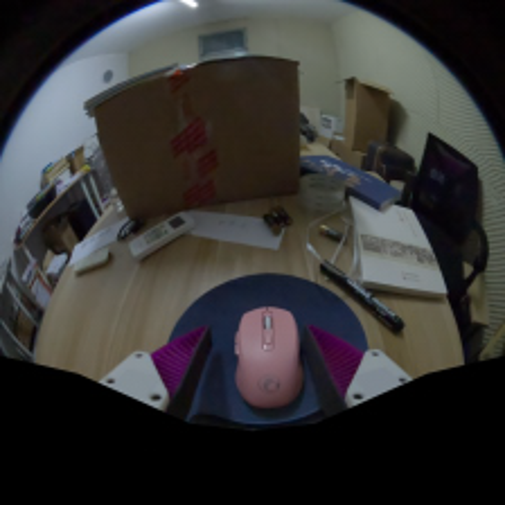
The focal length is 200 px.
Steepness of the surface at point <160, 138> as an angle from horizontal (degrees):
90
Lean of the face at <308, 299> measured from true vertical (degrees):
90
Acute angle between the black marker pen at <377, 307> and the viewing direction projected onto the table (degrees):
33
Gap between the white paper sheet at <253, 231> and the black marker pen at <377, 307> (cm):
8.1
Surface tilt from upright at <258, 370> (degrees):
78
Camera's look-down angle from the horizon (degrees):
44
